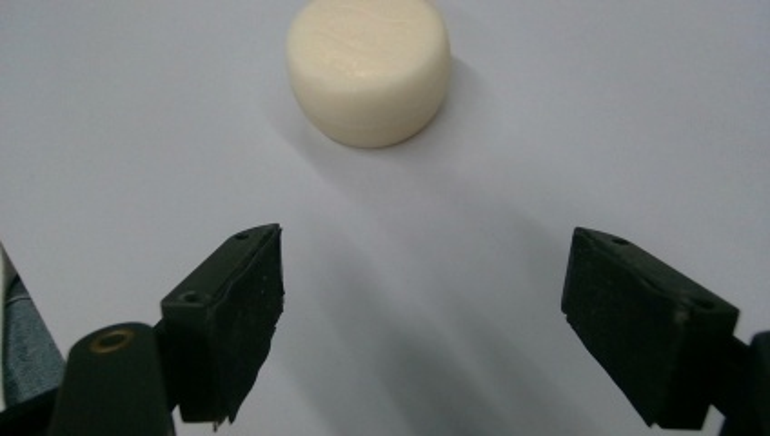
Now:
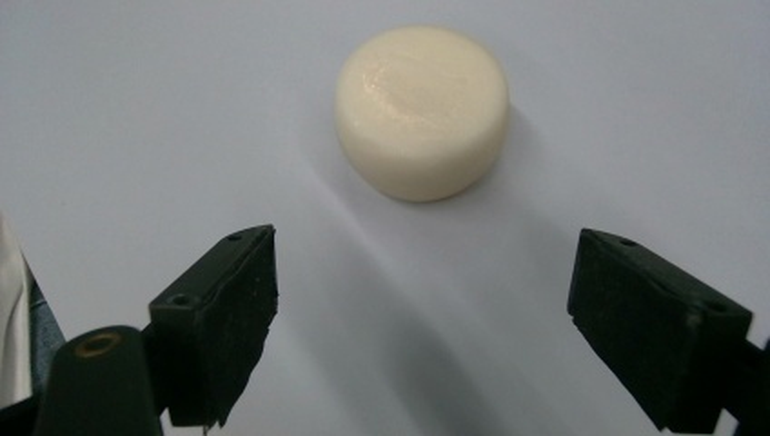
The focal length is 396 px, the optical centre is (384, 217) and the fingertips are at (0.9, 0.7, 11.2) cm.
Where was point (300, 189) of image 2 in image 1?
[263, 149]
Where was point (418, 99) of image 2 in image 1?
[361, 42]
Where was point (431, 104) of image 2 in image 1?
[373, 45]
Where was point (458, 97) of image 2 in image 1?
[398, 37]
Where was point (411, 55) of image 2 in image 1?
[354, 7]
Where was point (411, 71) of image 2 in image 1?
[354, 20]
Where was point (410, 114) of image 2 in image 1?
[353, 56]
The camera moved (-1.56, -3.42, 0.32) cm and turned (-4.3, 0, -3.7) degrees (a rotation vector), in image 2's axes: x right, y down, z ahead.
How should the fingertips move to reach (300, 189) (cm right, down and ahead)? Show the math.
Same point in image 1: (263, 149)
Lens distortion: small
Without the rotation = (263, 149) rotated by (4.3, 0, 3.7) degrees = (267, 110)
Shift in y = 110 − 189 = -79 px
Pixels from centre = 110 − 217 = -107 px
Depth = (focal length × move down − pixels from centre × move ahead) / shift = (396 × (-3.42) − (-107) × 0.32) / (-79) = (-1354.32 − (-34.24)) / (-79) = -1320.08 / (-79) = 16.7 cm
Right of the camera = (x − centre x) × depth / focal length = (300 − 384) × 16.7 / 396 = -3.5 cm
Down from the camera = (y − centre y) × depth / focal length = (189 − 217) × 16.7 / 396 = -1.2 cm
From the fingertips = (right, down, depth) − fingertips = (-3.5, -1.2, 16.7) − (0.9, 0.7, 11.2) = (-4.4, -1.9, 5.5) cm
Between the fingers? no
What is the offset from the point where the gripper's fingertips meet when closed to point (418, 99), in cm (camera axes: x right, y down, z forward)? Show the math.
Same point in image 1: (361, 42)
Lens distortion: small
Without the rotation = (361, 42) rotated by (4.3, 0, 3.7) degrees = (373, 4)
Shift in y = 4 − 99 = -95 px
Pixels from centre = 4 − 217 = -213 px
Depth = (focal length × move down − pixels from centre × move ahead) / shift = (396 × (-3.42) − (-213) × 0.32) / (-95) = (-1354.32 − (-68.16)) / (-95) = -1286.16 / (-95) = 13.5 cm
Right of the camera = (x − centre x) × depth / focal length = (418 − 384) × 13.5 / 396 = 1.2 cm
Down from the camera = (y − centre y) × depth / focal length = (99 − 217) × 13.5 / 396 = -4.0 cm
From the fingertips = (right, down, depth) − fingertips = (1.2, -4.0, 13.5) − (0.9, 0.7, 11.2) = (0.3, -4.7, 2.3) cm
Between the fingers? no
